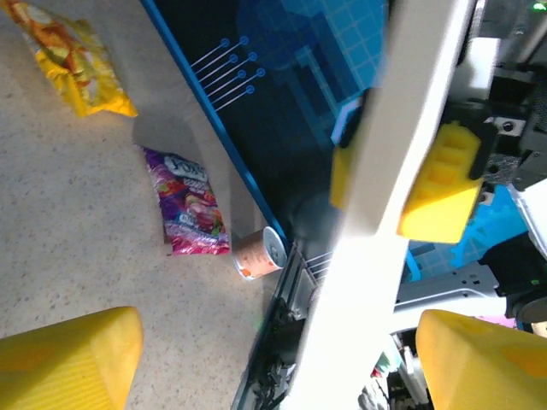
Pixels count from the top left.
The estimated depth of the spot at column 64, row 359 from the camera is 0.06 meters.
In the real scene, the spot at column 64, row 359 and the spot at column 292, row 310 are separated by 0.63 meters, point to point.
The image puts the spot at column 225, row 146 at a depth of 0.72 meters.
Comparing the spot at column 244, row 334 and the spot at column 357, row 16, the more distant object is the spot at column 357, row 16.
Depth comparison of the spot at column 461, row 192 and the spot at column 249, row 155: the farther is the spot at column 249, row 155.
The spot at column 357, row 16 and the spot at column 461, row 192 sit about 0.63 meters from each other.
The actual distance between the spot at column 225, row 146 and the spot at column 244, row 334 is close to 0.40 meters.
